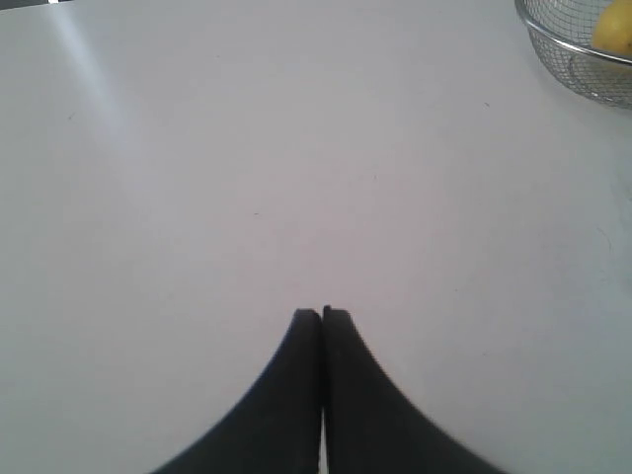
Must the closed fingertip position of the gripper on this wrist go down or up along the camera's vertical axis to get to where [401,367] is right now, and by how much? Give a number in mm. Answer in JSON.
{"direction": "down", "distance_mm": 42}

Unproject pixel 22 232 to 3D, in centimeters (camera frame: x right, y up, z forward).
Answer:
(-20.2, -1.2, 34.0)

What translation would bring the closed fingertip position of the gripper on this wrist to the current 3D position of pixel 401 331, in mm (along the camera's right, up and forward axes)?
(43, -28, 131)

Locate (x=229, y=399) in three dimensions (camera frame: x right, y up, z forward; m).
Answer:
(-0.041, -0.089, 0.235)

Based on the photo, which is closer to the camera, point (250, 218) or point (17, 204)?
point (250, 218)

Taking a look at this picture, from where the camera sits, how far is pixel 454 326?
25.0cm

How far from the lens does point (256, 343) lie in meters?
0.255

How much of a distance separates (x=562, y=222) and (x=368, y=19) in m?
0.340

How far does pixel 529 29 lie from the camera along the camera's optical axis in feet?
1.159

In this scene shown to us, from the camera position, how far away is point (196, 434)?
0.224 metres

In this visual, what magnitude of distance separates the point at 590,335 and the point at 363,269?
0.385 feet

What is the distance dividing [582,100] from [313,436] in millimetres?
396

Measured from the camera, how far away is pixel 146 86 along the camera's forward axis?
47.9 centimetres

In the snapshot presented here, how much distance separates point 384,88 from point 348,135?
0.076 meters

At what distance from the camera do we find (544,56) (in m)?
0.367

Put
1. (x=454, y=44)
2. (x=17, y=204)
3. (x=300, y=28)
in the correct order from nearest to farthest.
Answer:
1. (x=17, y=204)
2. (x=454, y=44)
3. (x=300, y=28)

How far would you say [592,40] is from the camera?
1.247 feet

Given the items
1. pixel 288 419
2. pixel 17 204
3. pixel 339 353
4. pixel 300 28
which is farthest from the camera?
pixel 300 28

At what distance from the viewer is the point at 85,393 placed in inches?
9.65

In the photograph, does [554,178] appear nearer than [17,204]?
Yes

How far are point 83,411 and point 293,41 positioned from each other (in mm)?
404

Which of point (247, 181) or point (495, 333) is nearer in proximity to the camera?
point (495, 333)

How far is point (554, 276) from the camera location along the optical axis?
266 millimetres

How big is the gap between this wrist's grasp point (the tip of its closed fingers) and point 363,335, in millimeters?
137

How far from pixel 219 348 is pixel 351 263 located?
0.088 meters

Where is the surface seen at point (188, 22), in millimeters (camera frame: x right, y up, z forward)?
(-152, 231, 588)

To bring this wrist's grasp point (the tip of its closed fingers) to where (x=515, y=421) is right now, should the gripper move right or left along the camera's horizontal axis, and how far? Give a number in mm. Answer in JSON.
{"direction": "right", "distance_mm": 86}
